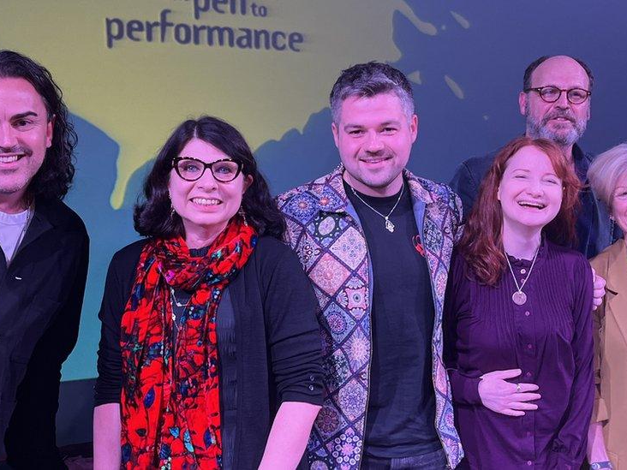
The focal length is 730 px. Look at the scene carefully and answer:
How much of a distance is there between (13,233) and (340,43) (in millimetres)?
2280

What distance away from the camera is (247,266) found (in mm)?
1922

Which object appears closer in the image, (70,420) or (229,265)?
(229,265)

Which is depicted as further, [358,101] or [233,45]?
[233,45]

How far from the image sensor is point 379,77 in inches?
88.9

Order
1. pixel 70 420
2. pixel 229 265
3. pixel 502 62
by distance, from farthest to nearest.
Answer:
pixel 502 62
pixel 70 420
pixel 229 265

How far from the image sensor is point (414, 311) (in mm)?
2218

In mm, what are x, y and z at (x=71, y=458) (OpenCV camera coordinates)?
(-1137, 1051, 3469)

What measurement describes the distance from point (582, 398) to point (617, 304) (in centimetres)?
40

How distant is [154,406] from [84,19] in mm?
2260

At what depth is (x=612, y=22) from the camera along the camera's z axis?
453cm

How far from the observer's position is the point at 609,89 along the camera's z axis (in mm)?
4543

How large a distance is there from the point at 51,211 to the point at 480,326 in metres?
1.40

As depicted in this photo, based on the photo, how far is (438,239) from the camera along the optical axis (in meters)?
2.32

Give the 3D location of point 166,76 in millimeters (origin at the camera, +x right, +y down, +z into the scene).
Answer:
(-725, -782, 3635)

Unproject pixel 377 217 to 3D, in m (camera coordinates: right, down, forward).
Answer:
(0.20, -0.05, 2.29)

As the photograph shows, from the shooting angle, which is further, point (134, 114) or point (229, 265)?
point (134, 114)

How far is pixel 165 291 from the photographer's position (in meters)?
1.92

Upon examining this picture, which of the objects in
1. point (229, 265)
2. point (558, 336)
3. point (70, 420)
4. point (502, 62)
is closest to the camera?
point (229, 265)

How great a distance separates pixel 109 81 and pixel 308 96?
1.03 m

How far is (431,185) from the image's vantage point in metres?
2.44

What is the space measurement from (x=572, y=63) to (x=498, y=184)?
4.22 feet

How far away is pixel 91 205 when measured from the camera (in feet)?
11.6
